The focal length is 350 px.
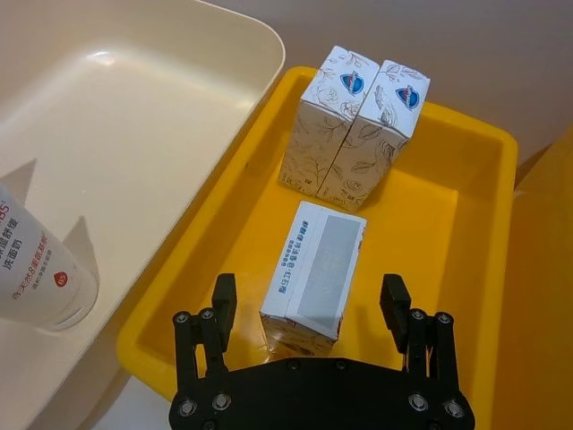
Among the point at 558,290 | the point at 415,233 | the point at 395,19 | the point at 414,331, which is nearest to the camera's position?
the point at 414,331

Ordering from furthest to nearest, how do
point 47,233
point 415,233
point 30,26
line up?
1. point 30,26
2. point 415,233
3. point 47,233

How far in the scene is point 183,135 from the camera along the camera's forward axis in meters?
0.327

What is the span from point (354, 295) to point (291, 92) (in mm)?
160

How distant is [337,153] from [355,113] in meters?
0.034

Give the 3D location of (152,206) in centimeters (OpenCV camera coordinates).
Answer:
(-11.2, -0.7, 29.0)

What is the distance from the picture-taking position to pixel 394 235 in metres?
0.286

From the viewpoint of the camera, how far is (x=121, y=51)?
0.370 m

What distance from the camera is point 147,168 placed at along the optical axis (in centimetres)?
30.8

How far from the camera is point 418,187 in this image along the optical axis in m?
0.310

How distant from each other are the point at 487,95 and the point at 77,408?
0.335 m

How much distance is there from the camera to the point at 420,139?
0.278 m

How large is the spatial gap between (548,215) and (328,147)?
139 millimetres

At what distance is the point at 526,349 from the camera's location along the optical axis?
179mm

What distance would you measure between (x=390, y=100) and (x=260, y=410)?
18.3 centimetres

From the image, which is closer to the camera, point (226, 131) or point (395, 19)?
point (395, 19)

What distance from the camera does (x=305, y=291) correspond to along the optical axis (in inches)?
6.02

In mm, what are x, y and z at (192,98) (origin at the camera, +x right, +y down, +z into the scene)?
(-96, -116, 350)

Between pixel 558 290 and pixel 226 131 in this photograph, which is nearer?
pixel 558 290

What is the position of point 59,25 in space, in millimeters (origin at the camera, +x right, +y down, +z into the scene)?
(-221, -184, 337)

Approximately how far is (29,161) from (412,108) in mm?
316

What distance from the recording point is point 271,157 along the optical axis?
279 millimetres

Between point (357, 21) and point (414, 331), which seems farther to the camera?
point (357, 21)
